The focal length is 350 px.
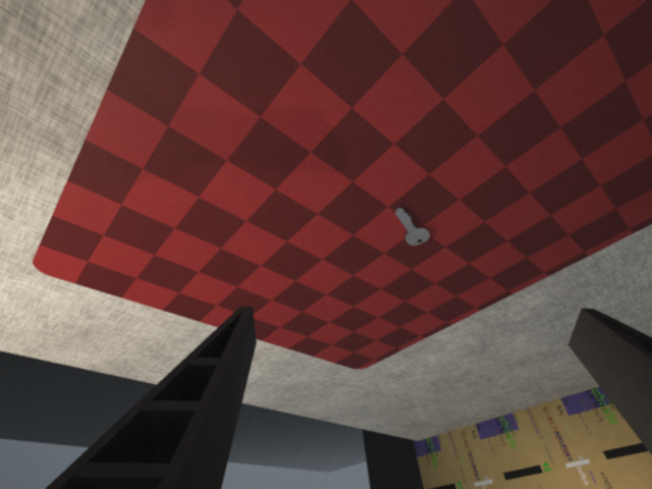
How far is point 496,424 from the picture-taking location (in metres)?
0.729

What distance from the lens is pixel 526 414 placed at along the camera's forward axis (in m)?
0.699

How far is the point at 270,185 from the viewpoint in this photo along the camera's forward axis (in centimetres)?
24.7

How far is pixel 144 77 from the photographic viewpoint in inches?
7.41

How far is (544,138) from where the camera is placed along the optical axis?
0.774 feet

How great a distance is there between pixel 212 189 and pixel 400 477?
2153mm

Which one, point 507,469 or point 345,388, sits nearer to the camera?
point 345,388

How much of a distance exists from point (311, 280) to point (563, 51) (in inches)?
9.66

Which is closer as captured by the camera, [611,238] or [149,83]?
[149,83]

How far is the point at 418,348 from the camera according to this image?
0.462 meters

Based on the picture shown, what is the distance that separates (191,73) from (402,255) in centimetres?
21.5

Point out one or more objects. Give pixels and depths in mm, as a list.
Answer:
- key (413, 230): 287 mm

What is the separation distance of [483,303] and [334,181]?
0.243 metres

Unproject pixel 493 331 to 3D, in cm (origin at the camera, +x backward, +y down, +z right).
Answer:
(-44.2, 11.0, 21.1)

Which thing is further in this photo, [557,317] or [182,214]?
[557,317]

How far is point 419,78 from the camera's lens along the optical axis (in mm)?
200

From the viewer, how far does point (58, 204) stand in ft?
0.803

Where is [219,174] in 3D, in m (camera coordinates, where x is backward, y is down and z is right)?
(-0.237, -0.047, -0.072)
